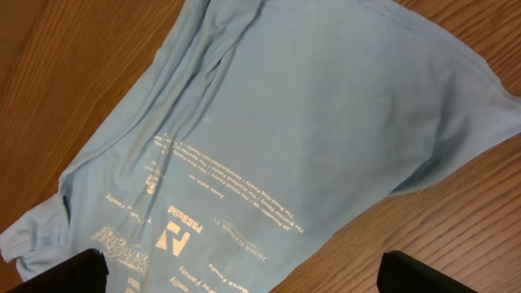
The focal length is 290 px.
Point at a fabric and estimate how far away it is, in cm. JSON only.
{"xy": [311, 104], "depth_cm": 33.0}
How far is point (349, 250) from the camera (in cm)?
34.8
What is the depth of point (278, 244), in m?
0.37
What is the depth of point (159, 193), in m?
0.41
